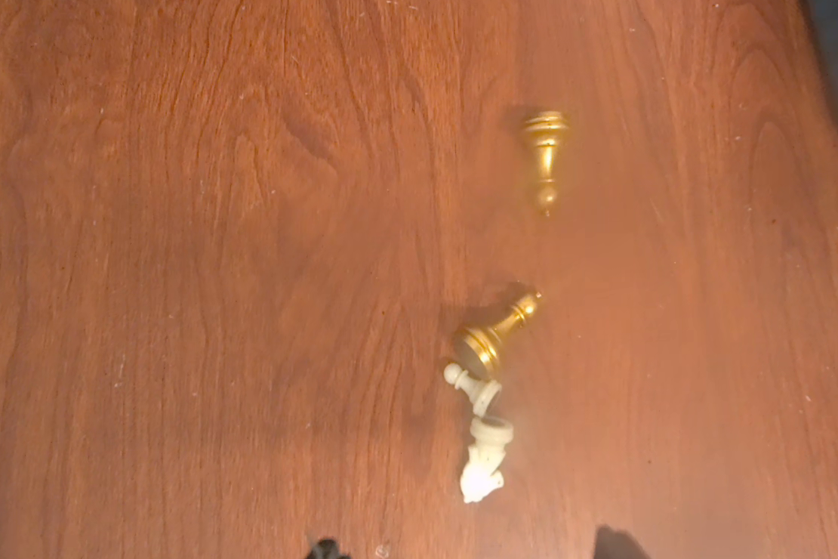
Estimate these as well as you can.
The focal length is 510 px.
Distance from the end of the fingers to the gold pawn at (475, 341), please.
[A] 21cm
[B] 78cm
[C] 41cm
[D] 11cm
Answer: [D] 11cm
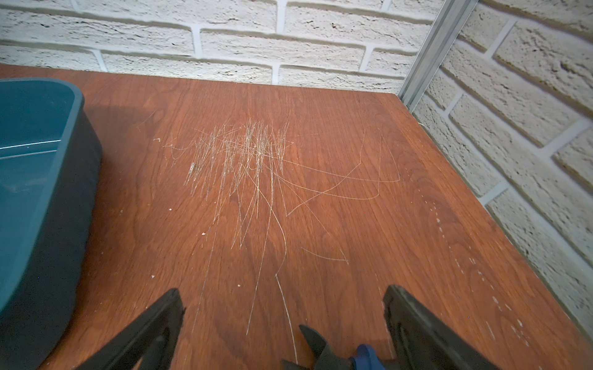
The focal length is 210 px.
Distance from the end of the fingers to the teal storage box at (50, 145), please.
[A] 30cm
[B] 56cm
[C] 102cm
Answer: [A] 30cm
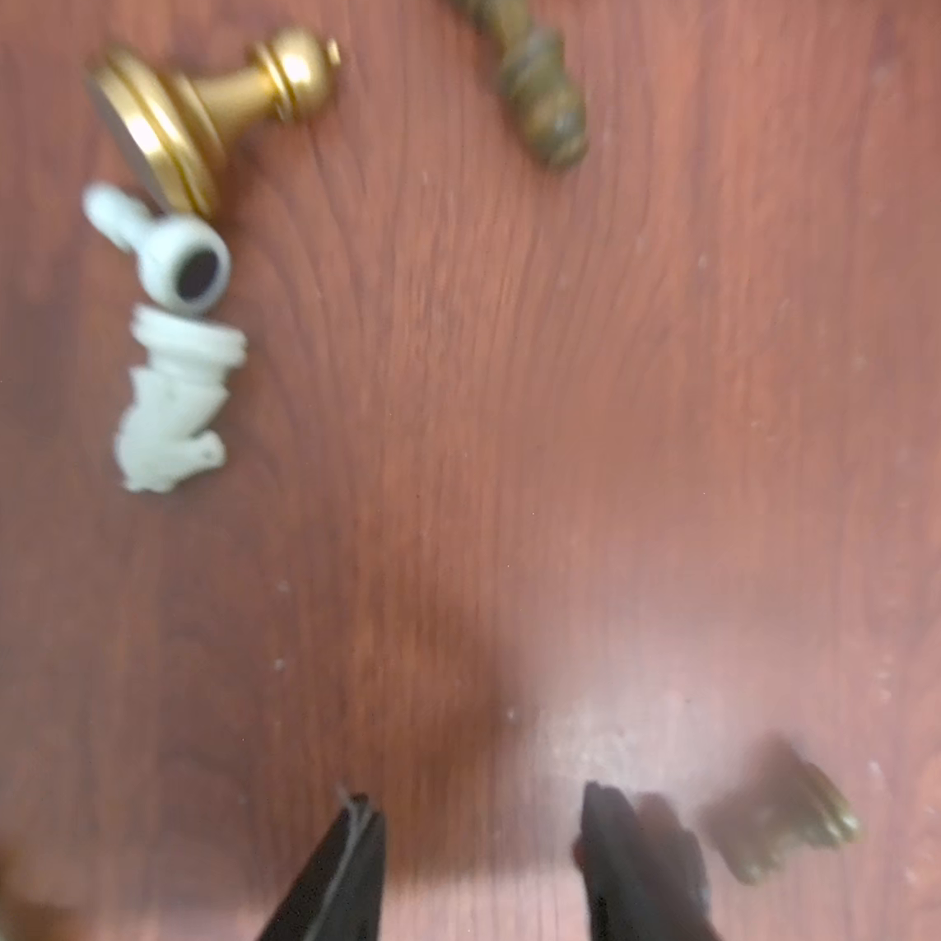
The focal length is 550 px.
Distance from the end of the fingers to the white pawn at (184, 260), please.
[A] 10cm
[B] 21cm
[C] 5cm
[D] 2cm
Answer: [A] 10cm
